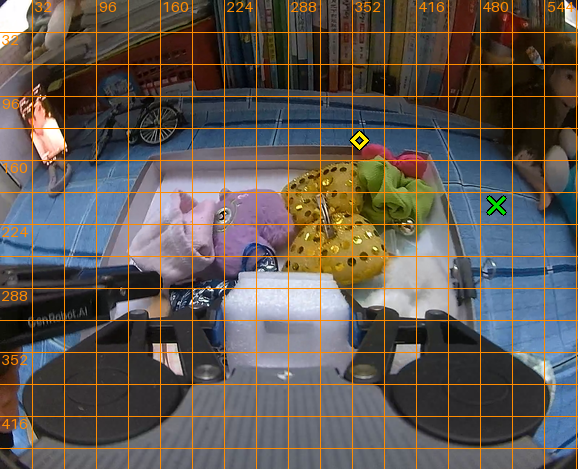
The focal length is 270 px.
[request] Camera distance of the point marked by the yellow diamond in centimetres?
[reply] 30.6 cm
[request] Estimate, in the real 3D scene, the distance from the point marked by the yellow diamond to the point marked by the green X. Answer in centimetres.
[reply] 18.5 cm
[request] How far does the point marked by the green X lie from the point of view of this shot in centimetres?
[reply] 24.0 cm
